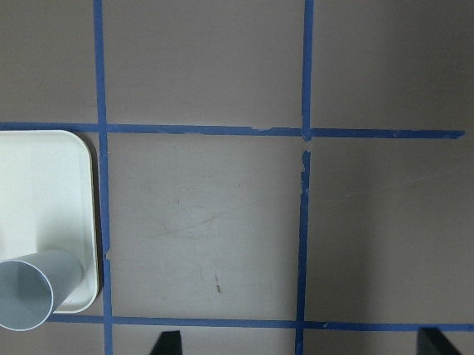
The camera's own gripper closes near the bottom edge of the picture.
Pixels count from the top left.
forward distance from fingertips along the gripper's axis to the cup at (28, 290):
281 millimeters.
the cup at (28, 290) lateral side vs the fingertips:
Left.
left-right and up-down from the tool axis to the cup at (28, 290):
295 millimeters to the left, 81 millimeters down.
